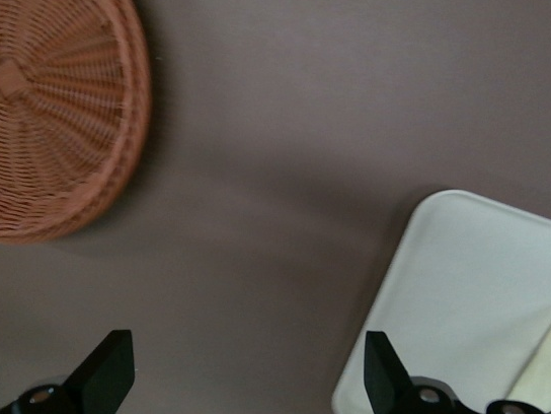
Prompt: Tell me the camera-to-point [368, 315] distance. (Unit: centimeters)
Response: 38.1

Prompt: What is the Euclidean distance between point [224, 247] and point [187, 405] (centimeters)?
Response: 19.9

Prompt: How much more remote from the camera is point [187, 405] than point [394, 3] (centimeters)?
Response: 13.1

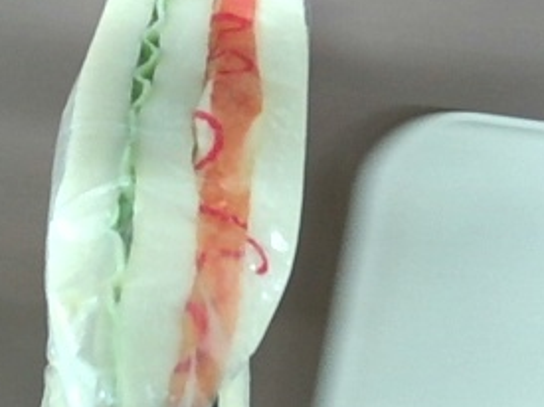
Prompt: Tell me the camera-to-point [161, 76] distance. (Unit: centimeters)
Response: 15.2

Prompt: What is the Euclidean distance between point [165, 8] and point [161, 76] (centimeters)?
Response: 2.1

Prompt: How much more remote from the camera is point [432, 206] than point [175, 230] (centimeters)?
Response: 16.5

